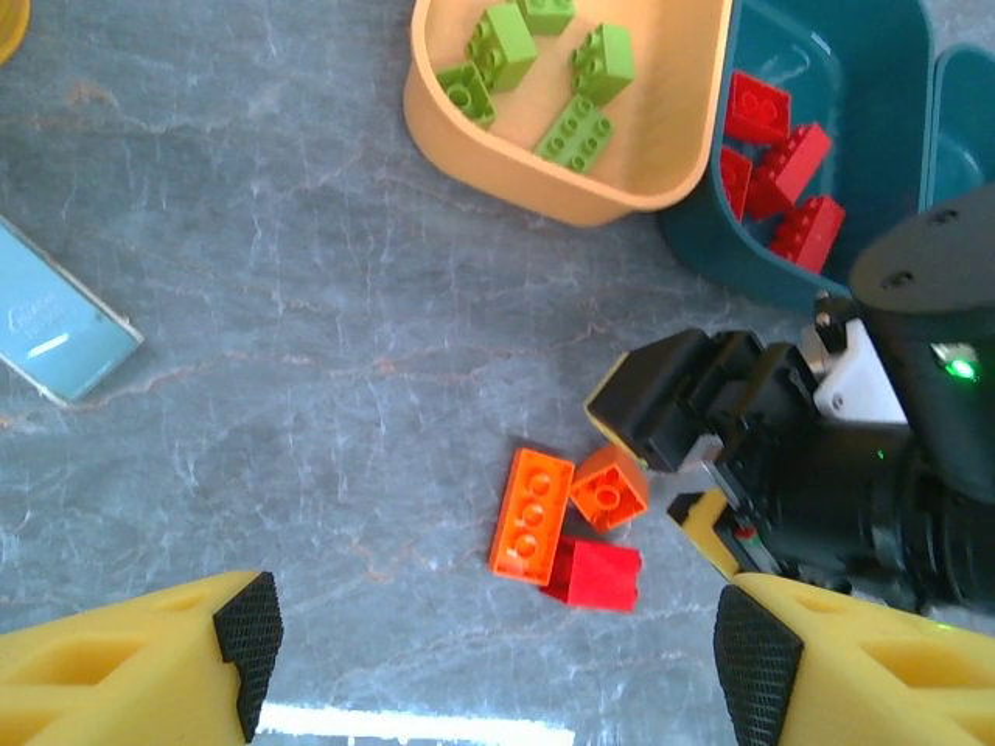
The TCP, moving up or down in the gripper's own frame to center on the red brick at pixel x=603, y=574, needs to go 15cm down.
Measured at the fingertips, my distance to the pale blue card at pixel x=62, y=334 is 21cm.
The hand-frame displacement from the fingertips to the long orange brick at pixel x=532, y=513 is 2cm to the right, 13cm down and 19cm forward.
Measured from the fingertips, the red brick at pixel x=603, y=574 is 23cm away.
